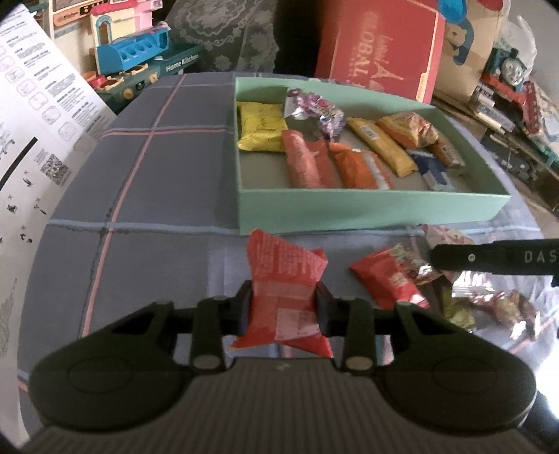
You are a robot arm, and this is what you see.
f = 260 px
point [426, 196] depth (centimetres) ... 23.3
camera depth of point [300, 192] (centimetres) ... 20.3
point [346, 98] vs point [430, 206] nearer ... point [430, 206]
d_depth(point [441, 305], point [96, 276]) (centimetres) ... 3.0
